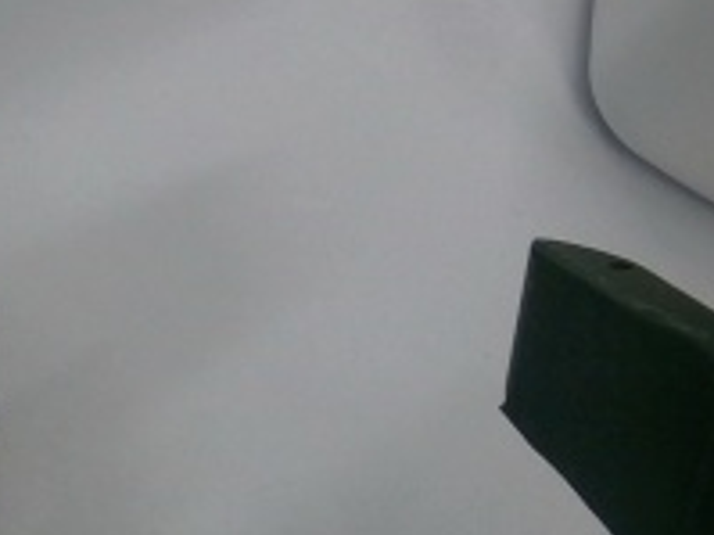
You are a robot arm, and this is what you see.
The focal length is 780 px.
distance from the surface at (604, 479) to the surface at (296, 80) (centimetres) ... 13.1
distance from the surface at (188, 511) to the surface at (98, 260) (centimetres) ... 5.3
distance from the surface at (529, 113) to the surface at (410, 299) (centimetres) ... 7.7
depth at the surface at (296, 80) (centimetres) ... 19.7
